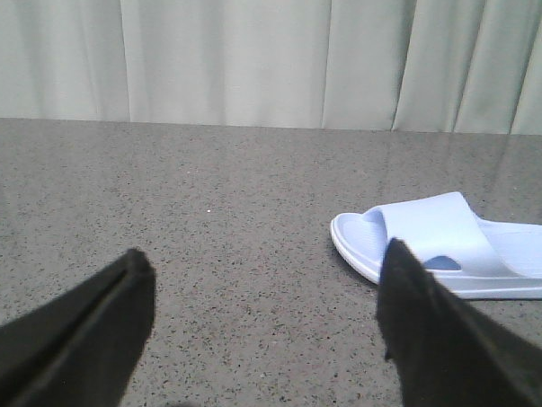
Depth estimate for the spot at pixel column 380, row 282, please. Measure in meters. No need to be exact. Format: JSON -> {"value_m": 0.12}
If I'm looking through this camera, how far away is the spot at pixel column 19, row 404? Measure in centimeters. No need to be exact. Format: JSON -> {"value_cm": 6}
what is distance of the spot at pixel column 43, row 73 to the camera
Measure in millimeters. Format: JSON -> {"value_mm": 698}
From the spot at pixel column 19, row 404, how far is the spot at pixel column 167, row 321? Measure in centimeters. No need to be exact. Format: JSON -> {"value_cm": 29}
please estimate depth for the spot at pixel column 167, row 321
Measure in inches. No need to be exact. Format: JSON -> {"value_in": 14}
